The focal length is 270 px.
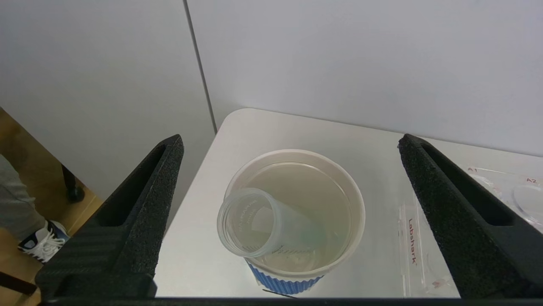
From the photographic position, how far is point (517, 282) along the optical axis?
6.1 cm

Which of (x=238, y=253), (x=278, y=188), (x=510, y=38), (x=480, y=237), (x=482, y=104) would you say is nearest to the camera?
(x=480, y=237)

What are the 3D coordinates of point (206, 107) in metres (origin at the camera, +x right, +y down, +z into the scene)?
(-0.083, -0.058, 0.366)

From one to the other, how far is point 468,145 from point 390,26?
171 mm

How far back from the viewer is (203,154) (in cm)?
45.8

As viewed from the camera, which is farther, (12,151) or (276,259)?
(12,151)

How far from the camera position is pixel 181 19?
27.1cm

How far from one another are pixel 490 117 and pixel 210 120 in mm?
321

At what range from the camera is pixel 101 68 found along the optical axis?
0.37m

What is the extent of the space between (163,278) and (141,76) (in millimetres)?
252

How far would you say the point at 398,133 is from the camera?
1.024ft

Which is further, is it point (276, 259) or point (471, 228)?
point (276, 259)

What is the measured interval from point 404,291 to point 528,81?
0.681 ft

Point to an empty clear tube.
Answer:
(254,223)

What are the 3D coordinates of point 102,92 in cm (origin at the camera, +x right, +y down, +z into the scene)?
(-25.0, -8.8, 40.9)

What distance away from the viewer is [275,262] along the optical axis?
0.15 meters

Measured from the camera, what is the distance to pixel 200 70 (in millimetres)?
317

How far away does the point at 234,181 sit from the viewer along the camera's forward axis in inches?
7.30
